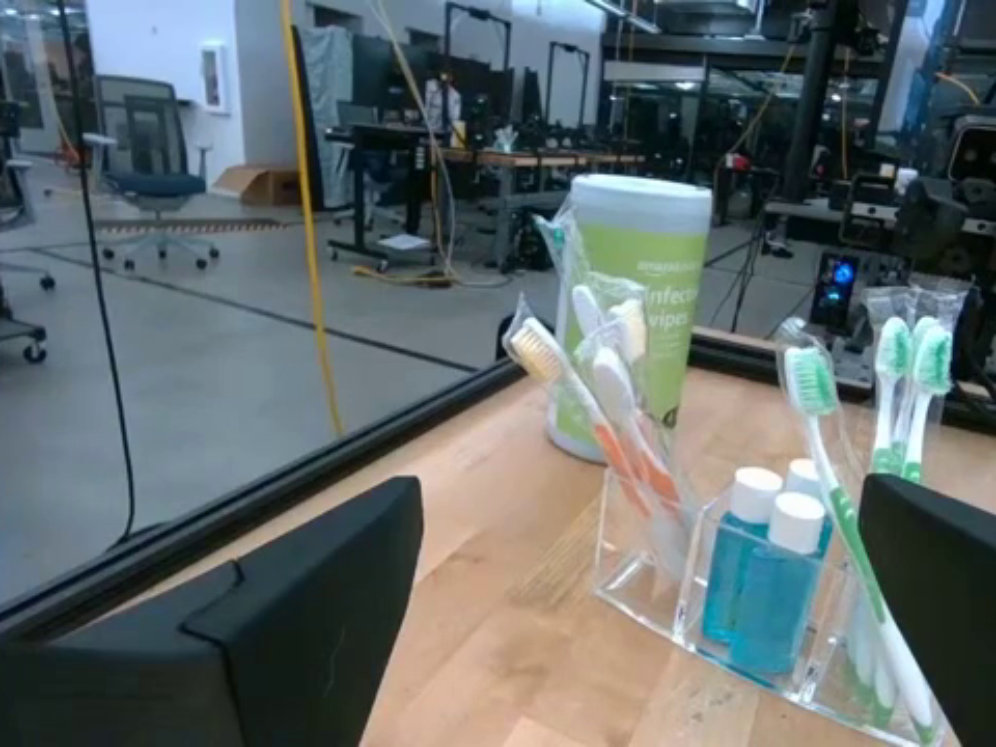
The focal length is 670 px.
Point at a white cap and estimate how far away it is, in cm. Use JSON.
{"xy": [799, 509], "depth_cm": 30.4}
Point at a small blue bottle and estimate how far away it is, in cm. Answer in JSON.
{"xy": [758, 486], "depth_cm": 32.0}
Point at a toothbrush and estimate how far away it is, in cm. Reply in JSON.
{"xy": [808, 374], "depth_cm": 28.6}
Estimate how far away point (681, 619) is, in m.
0.355
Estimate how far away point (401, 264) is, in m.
4.736
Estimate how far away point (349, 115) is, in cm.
455.9
